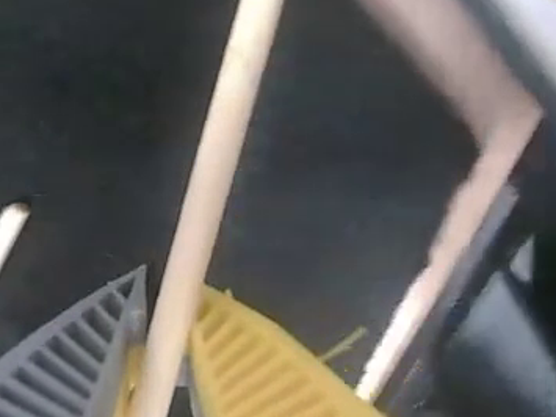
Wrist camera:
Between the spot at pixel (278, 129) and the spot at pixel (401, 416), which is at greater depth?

the spot at pixel (401, 416)

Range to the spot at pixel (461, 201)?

16.2 cm

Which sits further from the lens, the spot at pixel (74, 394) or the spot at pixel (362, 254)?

the spot at pixel (362, 254)

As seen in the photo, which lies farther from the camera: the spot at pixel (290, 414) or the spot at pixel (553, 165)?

the spot at pixel (553, 165)

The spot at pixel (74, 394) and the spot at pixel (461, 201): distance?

9.9 cm

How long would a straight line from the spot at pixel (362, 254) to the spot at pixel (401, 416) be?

4.7 cm

